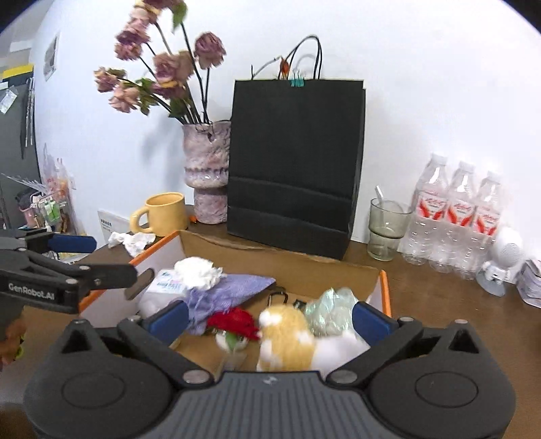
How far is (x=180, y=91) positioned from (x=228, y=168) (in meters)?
0.20

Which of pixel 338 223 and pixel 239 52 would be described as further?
pixel 239 52

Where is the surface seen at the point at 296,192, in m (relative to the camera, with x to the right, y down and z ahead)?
(0.048, -0.094, 0.454)

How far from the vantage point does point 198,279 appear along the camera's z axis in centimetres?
29.3

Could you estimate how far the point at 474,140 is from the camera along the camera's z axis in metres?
0.34

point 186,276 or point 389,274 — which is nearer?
point 186,276

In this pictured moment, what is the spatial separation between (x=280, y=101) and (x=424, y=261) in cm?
42.8

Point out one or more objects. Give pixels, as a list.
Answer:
- glass [385,230]

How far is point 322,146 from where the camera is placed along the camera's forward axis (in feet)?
1.29

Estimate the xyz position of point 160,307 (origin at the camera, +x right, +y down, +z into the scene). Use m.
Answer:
(-0.140, 0.081, 0.292)

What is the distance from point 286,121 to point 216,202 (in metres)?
0.26

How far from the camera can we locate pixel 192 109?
1.496 feet

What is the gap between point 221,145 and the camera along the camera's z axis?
0.51 m

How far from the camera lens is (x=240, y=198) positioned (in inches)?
20.11

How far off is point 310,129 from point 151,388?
42.5 centimetres

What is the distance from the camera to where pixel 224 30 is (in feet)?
1.49

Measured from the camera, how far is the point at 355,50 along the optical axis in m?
0.37

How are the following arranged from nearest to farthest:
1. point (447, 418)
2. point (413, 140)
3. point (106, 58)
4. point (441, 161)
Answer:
point (447, 418) → point (441, 161) → point (413, 140) → point (106, 58)
